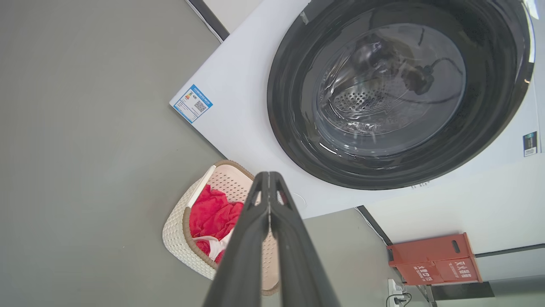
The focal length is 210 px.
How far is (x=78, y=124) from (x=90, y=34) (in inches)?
11.18

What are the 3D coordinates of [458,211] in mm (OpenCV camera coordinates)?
(1437, 385, 1579)

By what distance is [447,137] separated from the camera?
491 mm

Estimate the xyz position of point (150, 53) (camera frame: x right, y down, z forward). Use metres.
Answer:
(-0.404, -0.355, 0.671)

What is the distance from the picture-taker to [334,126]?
589 millimetres

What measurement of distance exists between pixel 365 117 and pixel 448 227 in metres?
1.806

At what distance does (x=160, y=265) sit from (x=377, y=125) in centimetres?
64.4

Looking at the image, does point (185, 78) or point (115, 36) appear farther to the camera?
point (185, 78)

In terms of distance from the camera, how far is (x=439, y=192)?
153.3 centimetres

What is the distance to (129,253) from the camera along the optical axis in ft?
1.406

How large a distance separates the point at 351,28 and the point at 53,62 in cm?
66.1

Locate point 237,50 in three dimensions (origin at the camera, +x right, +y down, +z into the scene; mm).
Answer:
(-86, -268, 495)

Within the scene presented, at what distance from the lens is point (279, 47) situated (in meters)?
0.448

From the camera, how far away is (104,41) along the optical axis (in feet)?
1.842

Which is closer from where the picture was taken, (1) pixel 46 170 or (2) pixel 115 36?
(1) pixel 46 170

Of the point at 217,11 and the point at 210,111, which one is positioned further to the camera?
the point at 217,11

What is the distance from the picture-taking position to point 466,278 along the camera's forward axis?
5.810ft

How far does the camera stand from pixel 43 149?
38.0 centimetres

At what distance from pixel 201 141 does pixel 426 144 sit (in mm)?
654

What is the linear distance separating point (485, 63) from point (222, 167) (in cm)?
60.1

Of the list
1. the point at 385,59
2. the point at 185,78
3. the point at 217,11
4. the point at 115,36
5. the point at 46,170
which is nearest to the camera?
the point at 46,170

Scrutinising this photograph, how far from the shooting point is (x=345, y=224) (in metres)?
1.413

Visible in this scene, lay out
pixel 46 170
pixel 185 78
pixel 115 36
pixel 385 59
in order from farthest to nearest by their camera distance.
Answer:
pixel 185 78, pixel 115 36, pixel 385 59, pixel 46 170
